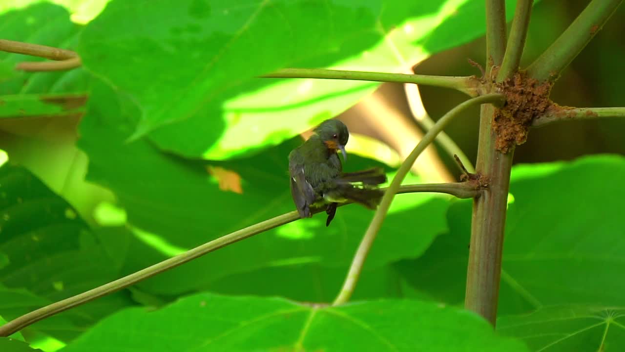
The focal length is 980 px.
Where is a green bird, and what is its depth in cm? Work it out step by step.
Location: (328, 173)
Endpoints: (301, 144), (374, 209)
Apparent span = √((374 - 301)² + (209 - 144)²) = 98 px
Real span ≈ 7.7 cm
Distance from the camera = focal length · real span / apparent span = 980 · 7.7 / 98 = 77.0 cm
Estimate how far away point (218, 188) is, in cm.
98.8
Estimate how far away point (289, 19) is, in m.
0.770
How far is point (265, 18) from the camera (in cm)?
75.1
